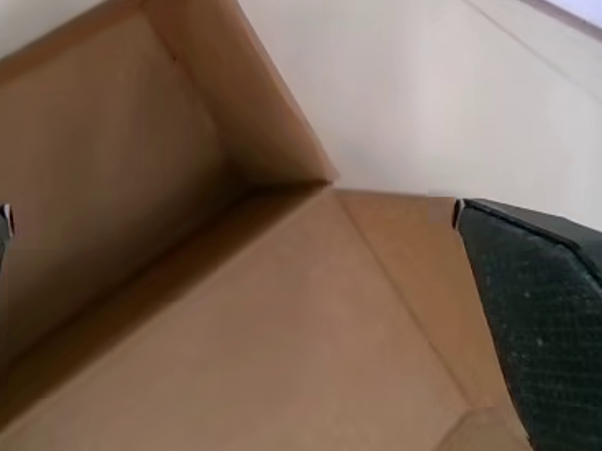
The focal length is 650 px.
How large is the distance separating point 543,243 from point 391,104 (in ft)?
0.77

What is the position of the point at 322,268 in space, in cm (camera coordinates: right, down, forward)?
(0.7, 1.4, 22.9)

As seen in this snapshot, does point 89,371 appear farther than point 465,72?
No

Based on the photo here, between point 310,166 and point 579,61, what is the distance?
17.7 cm

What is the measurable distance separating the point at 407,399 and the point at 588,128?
0.511 ft

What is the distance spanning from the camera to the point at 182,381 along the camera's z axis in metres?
0.20

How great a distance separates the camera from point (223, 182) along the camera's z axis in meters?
0.28

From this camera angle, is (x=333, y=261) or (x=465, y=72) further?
(x=465, y=72)

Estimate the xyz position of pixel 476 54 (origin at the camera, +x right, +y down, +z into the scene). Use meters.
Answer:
(0.087, -0.086, 0.331)

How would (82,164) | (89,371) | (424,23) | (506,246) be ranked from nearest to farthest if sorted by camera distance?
1. (506,246)
2. (89,371)
3. (82,164)
4. (424,23)

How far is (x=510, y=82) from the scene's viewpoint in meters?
0.32

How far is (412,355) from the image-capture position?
25.0 cm

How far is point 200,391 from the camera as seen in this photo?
0.655ft

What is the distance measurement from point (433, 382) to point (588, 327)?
0.603ft

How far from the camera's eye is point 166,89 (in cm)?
26.4

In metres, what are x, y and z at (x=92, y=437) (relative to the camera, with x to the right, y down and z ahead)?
(-0.057, 0.058, 0.175)

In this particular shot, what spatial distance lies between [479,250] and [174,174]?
18.5cm

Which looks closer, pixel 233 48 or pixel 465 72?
pixel 233 48

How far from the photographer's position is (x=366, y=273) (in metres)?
0.24

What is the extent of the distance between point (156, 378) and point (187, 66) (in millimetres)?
133

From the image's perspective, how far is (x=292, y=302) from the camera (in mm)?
222

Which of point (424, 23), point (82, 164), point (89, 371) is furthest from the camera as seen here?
point (424, 23)

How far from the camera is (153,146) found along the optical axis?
0.26 metres
